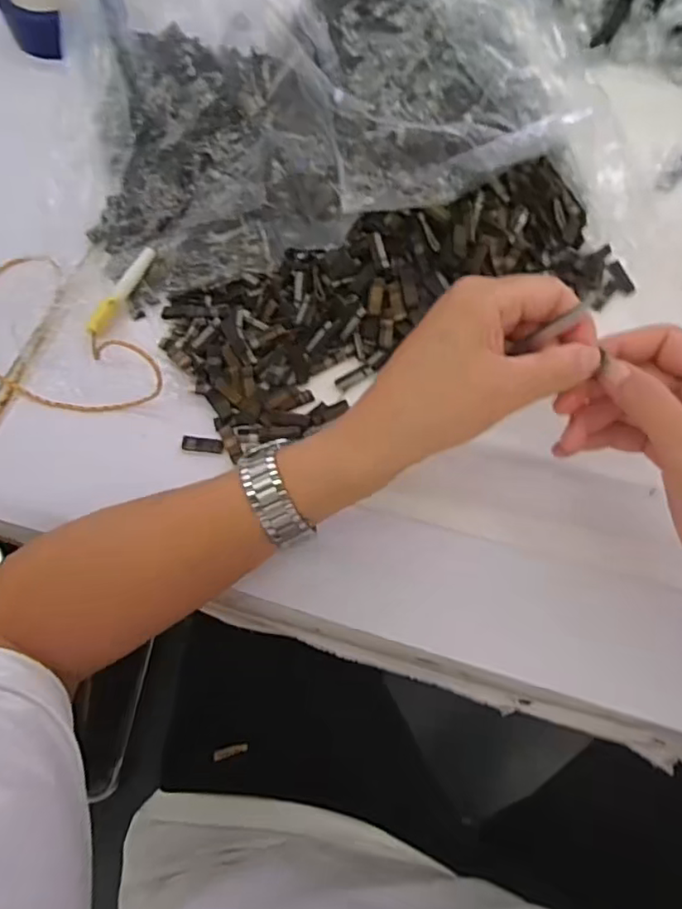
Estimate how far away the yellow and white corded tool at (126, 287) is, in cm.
46.7
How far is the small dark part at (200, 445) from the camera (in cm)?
42.2
